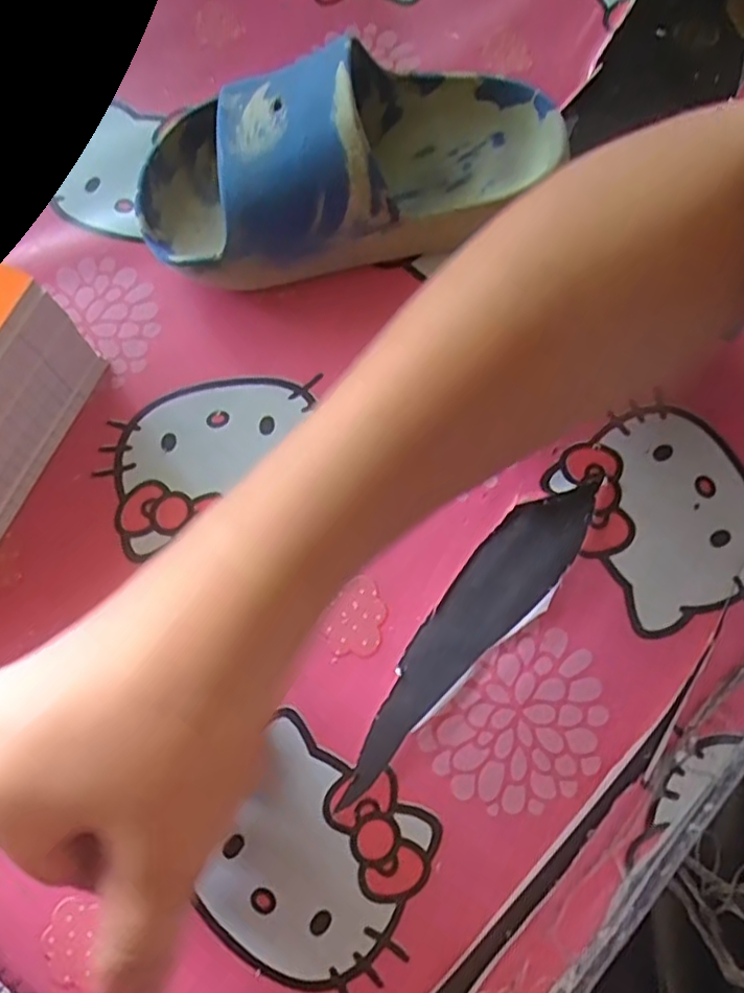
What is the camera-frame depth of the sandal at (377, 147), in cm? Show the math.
Opposite edges: (137, 198), (562, 115)
Actual size across the view ≈ 17.5 cm
Size in pixels = √((562 − 137)² + (198 − 115)²) = 433 px
Focal length ≈ 660 px
Distance = focal length × actual size / size in pixels = 660 × 17.5 / 433 = 26.7 cm
